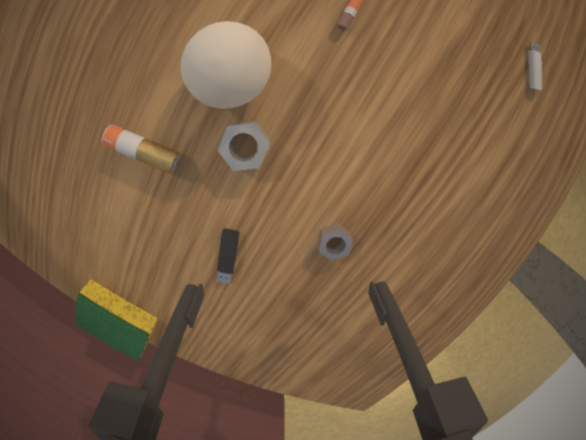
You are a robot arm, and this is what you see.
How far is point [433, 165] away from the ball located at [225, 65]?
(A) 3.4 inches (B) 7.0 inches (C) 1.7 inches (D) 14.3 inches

(B)

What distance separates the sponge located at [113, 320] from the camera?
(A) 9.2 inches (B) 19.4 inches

(A)

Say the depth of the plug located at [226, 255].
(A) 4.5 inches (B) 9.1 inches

(B)

